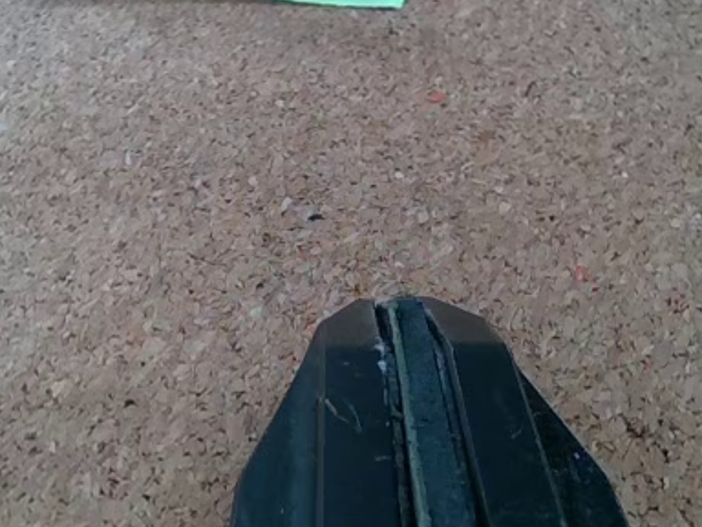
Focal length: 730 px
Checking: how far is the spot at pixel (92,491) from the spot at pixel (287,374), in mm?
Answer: Looks like 32mm.
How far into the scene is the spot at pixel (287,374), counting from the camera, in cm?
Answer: I'd estimate 10.7cm.
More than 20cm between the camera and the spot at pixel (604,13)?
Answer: no
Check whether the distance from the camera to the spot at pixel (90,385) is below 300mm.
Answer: yes
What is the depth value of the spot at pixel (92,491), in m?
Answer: I'd estimate 0.100m.
